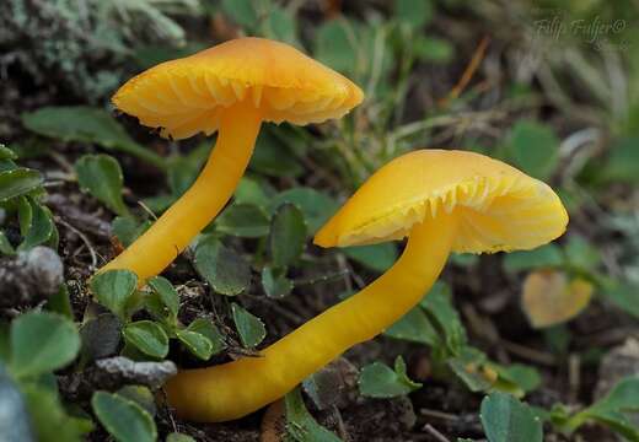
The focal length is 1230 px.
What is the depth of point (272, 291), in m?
0.14
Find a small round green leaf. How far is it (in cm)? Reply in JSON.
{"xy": [42, 344], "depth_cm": 11.0}
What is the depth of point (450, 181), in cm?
12.2
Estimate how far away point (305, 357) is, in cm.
13.1
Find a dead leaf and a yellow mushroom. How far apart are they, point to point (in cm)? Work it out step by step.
Dead leaf: pixel (553, 297), depth ~ 18.3 cm
Yellow mushroom: pixel (376, 216), depth ~ 12.2 cm
Offset in the image plane ~ 3.1 cm
Depth offset = 18.3 - 12.2 = 6.1 cm
Total distance = sqrt(offset in the image plane**2 + depth offset**2) = sqrt(3.1**2 + 6.1**2) = 6.8 cm
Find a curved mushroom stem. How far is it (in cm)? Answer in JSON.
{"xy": [317, 335], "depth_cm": 13.1}
